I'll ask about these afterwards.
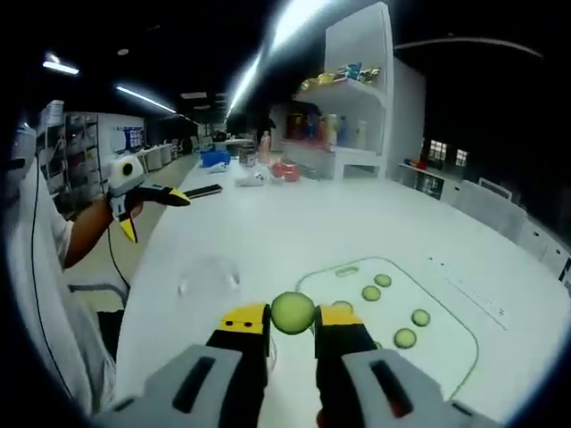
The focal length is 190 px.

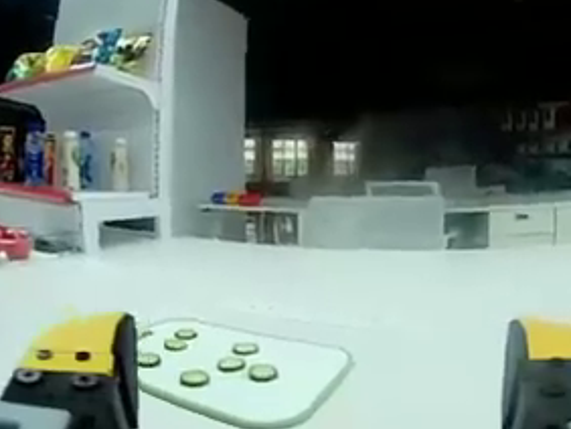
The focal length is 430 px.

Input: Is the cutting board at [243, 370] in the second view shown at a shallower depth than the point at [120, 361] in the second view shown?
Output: no
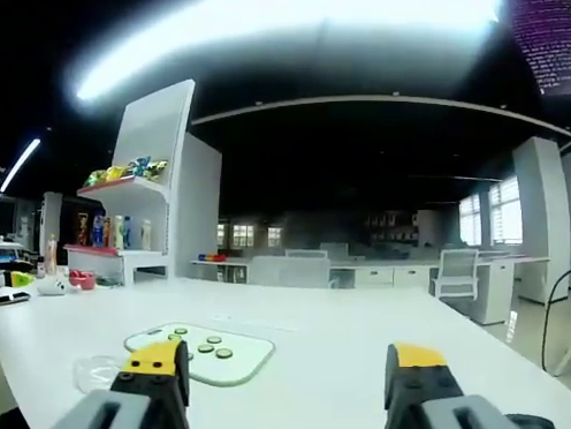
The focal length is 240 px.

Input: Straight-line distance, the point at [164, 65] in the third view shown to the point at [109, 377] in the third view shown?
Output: around 2980 millimetres
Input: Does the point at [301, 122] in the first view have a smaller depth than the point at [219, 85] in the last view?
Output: yes
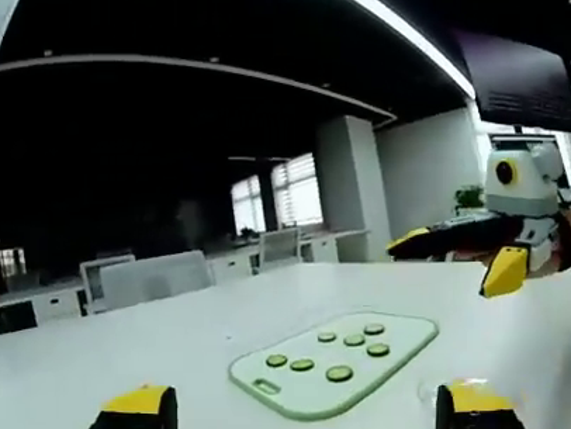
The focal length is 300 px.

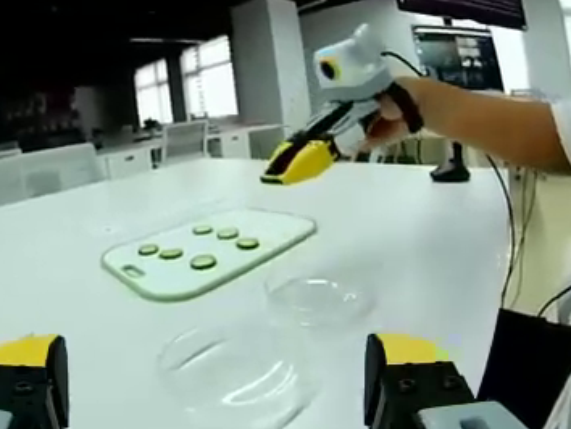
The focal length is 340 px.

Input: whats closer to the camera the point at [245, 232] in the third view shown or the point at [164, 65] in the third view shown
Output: the point at [164, 65] in the third view shown
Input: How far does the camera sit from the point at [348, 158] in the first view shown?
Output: around 891 millimetres
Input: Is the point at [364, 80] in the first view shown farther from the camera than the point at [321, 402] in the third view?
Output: yes
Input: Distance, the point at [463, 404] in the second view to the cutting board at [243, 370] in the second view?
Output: around 236 millimetres
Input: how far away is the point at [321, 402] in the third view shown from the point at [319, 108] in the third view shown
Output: around 3505 millimetres
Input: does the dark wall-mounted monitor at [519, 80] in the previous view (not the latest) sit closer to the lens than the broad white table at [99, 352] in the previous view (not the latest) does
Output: no
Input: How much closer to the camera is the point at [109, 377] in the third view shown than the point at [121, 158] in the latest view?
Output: 2194 millimetres
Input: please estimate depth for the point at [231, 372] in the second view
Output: around 462 millimetres
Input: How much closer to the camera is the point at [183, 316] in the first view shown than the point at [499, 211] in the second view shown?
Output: 2070 millimetres
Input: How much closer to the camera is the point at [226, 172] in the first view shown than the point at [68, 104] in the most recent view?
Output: 2360 millimetres
